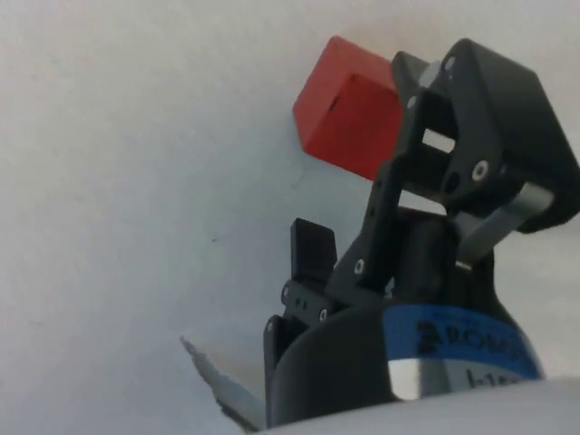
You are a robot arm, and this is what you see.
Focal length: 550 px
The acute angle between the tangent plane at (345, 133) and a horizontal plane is 2°.
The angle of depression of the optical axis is 53°.
